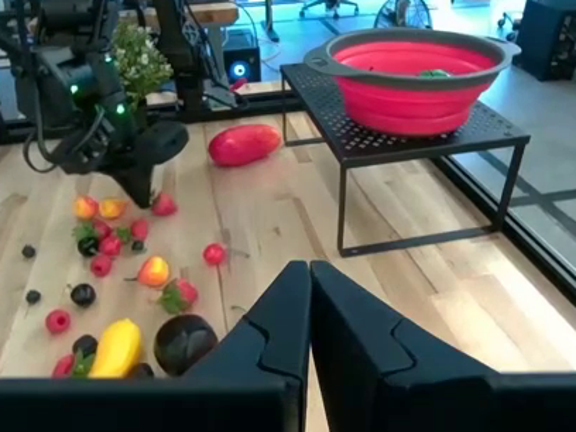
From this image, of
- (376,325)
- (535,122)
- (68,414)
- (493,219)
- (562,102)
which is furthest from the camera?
(562,102)

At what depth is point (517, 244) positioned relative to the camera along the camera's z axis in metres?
0.562

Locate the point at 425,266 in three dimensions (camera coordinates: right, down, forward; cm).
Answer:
(15.9, 5.8, 53.8)

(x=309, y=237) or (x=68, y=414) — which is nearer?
(x=68, y=414)

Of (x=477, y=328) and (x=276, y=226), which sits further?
(x=276, y=226)

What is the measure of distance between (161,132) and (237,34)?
5.451 ft

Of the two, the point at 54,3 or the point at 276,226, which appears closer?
the point at 54,3

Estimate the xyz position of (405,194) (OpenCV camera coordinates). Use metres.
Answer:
(0.167, -0.031, 0.661)

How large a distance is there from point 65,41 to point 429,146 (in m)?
0.402

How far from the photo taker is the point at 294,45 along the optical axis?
3.735 metres

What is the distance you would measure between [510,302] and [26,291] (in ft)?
1.738

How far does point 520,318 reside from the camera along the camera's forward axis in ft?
1.551

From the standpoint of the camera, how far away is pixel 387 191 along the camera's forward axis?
0.669 m

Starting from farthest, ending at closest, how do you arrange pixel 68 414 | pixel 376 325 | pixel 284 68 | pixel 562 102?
pixel 562 102, pixel 284 68, pixel 376 325, pixel 68 414

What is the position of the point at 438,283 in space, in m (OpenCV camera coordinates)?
(0.166, 0.074, 0.516)

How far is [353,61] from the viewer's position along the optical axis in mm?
566

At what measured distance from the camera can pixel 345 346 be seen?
0.074 m

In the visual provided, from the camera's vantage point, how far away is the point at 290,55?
353.1 centimetres

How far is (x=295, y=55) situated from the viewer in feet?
11.575

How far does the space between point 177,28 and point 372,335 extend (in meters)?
0.765

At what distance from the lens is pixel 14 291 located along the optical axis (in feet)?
1.665

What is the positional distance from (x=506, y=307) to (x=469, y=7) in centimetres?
458.3

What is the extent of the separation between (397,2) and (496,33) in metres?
0.905
